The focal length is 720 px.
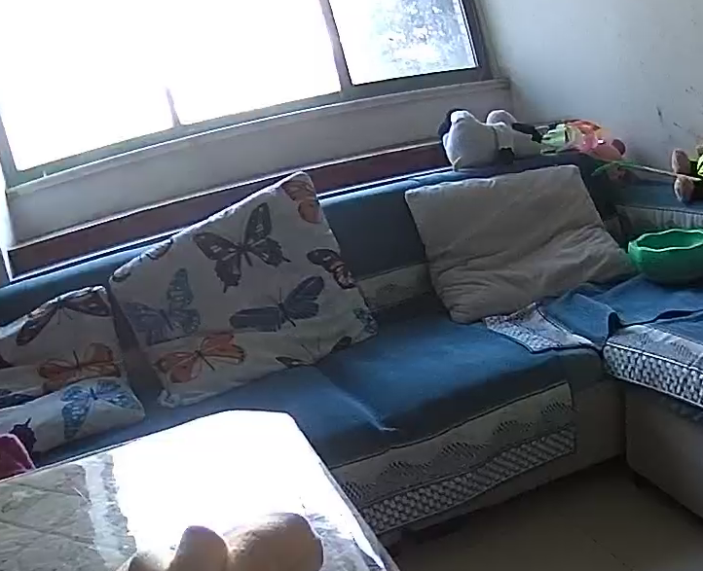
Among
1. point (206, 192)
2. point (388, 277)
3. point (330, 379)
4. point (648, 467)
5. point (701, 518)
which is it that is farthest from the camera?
point (206, 192)

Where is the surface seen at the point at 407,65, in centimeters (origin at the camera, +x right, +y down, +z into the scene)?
(26.2, -93.8, 298.6)

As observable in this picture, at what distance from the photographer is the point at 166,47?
8.756 ft

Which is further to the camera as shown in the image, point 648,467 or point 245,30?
point 245,30

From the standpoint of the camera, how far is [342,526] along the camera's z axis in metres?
0.409

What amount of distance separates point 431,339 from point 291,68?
58.99 inches

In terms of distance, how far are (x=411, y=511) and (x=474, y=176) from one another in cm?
109.7

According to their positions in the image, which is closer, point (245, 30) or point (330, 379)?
point (330, 379)

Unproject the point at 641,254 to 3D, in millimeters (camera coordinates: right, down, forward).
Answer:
(770, -111, 1820)

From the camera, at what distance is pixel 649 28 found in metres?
2.096

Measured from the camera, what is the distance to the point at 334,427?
1.411 metres

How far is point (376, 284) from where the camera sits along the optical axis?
2054 millimetres

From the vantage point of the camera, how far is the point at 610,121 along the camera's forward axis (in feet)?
8.016

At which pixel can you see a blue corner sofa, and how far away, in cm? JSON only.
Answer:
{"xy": [452, 385], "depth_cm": 149.2}

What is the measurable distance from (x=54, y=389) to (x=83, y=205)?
1.037 m

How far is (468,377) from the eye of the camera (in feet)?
4.980

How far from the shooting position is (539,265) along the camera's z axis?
1979 millimetres

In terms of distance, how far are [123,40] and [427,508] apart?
2.098 meters
